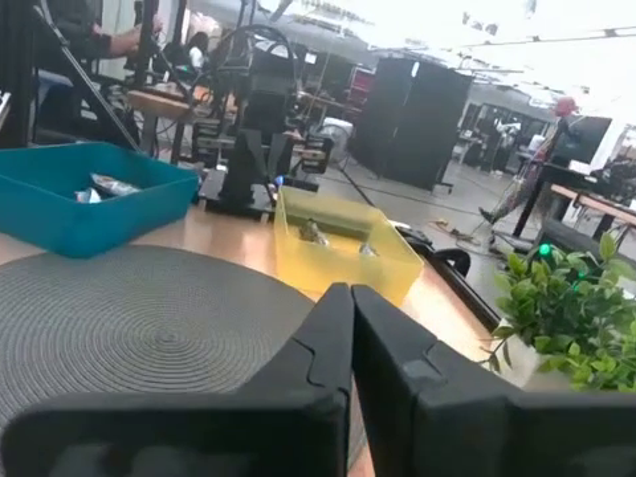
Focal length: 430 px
Quick one: depth of the spot at (x=415, y=98)? Use a full sentence. The camera is separated from the spot at (x=415, y=98) by 4.88 metres.
Quick one: depth of the spot at (x=635, y=113)? Use a full sentence. The spot at (x=635, y=113) lies at roughly 3.98 metres from the camera.
For my depth test, please say which of the spot at (x=423, y=134) and the spot at (x=459, y=296) is the farther object. Use a full sentence. Checking the spot at (x=423, y=134) against the spot at (x=459, y=296), the farther from the camera turns out to be the spot at (x=423, y=134).
Depth reading at the spot at (x=235, y=239)? Use a full sentence. In camera coordinates, the spot at (x=235, y=239) has a depth of 0.63 metres.
How far is it from the spot at (x=415, y=98) over to the spot at (x=278, y=236)? Use a full sentence. distance from the spot at (x=415, y=98) to the spot at (x=278, y=236) is roughly 4.69 metres
